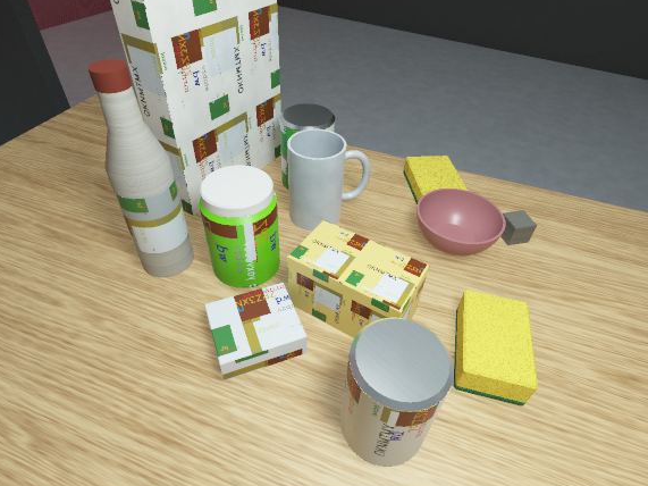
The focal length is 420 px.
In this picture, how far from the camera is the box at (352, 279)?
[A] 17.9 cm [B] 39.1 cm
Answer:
[B] 39.1 cm
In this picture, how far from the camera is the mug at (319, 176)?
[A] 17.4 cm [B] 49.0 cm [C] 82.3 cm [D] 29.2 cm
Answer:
[B] 49.0 cm
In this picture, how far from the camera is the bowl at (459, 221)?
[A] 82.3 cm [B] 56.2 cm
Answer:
[B] 56.2 cm
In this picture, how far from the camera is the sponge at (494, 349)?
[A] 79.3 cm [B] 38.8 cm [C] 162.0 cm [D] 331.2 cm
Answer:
[B] 38.8 cm
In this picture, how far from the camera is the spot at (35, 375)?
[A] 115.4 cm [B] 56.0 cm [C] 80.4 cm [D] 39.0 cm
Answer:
[D] 39.0 cm
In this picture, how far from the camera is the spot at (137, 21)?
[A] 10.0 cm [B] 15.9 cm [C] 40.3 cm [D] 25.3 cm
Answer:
[C] 40.3 cm
